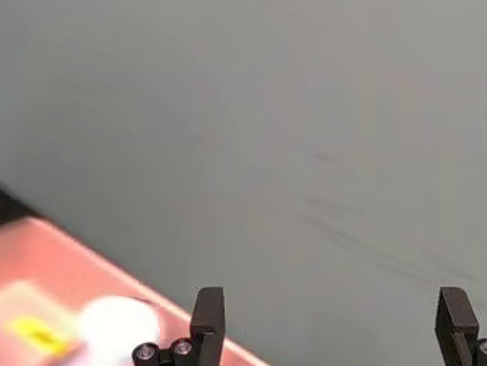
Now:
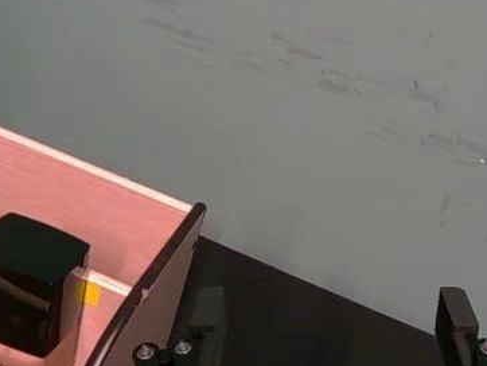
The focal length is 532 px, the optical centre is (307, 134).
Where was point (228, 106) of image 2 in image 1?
[369, 300]
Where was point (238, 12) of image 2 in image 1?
[389, 225]
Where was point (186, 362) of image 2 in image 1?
on the gripper
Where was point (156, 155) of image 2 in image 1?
[298, 330]
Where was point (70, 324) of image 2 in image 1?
out of view
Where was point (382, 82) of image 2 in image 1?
out of view
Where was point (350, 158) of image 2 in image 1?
hidden
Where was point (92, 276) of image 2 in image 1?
out of view
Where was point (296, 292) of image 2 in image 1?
out of view
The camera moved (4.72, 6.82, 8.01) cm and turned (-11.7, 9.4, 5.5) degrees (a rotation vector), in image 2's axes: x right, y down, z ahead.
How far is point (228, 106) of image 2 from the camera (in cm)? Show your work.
Match in image 1: (369, 300)
Lens distortion: small
Without the rotation = (369, 300) rotated by (11.7, -9.4, -5.5) degrees = (290, 183)
Disparity in y = 183 - 106 = 77 px
Pixels from centre = 183 - 134 = 49 px
Depth = (focal length · move down - pixels from centre · move ahead) / disparity = (532 · 6.82 - 49 · 8.01) / 77 = (3628.24 - 392.49) / 77 = 3235.75 / 77 = 42.0 cm
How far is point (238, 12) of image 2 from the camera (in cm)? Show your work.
Match in image 1: (389, 225)
Lens distortion: small
Without the rotation = (389, 225) rotated by (11.7, -9.4, -5.5) degrees = (303, 111)
Disparity in y = 111 - 12 = 99 px
Pixels from centre = 111 - 134 = -23 px
Depth = (focal length · move down - pixels from centre · move ahead) / disparity = (532 · 6.82 - (-23) · 8.01) / 99 = (3628.24 - (-184.23)) / 99 = 3812.47 / 99 = 38.5 cm
